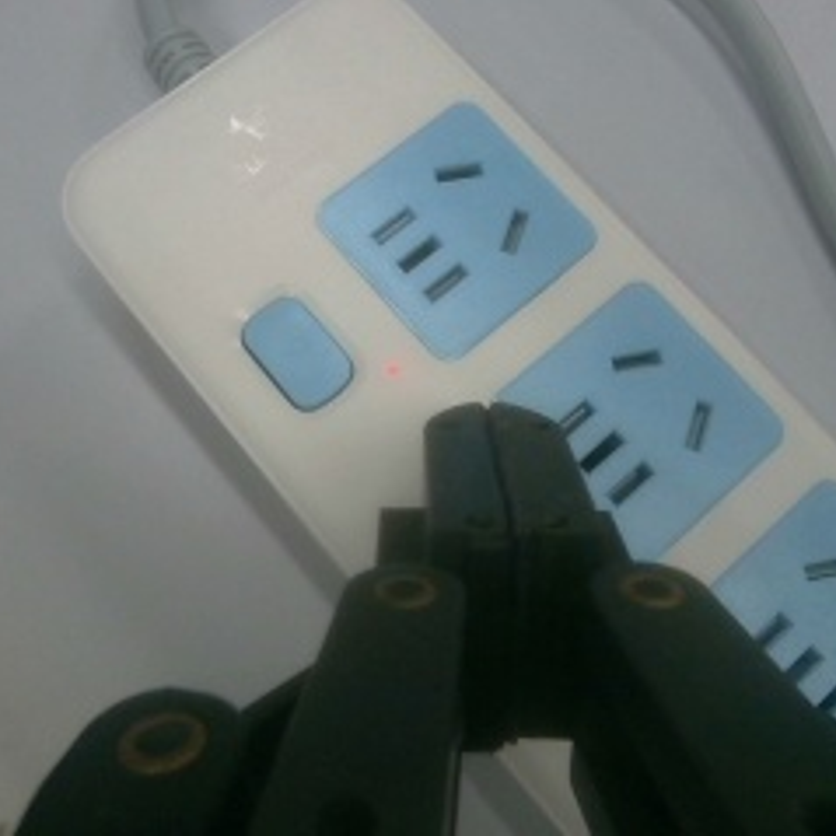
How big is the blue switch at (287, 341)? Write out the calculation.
Actual size ≈ 1.8 cm
Edges: (260, 309), (335, 397)
Size in pixels = √((335 − 260)² + (397 − 309)²) = 116 px
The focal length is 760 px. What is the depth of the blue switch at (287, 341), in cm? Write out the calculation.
Depth = focal length × actual size ÷ size in pixels = 760 × 1.8 ÷ 116 = 11.8 cm
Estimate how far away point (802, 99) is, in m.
0.157
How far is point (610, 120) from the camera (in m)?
0.160
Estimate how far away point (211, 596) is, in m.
0.136
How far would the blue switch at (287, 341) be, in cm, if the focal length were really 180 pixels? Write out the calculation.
Depth = focal length × actual size ÷ size in pixels = 180 × 1.8 ÷ 116 = 2.8 cm
